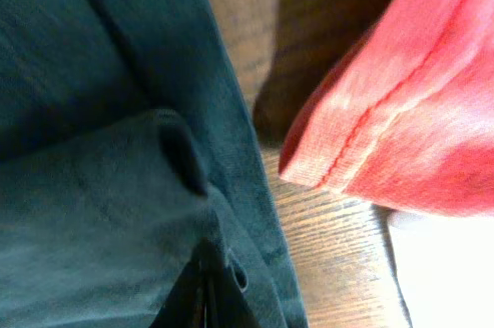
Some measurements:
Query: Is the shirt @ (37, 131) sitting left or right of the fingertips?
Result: Hmm, left.
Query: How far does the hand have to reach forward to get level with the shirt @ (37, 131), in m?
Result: Looks like 0.005 metres.
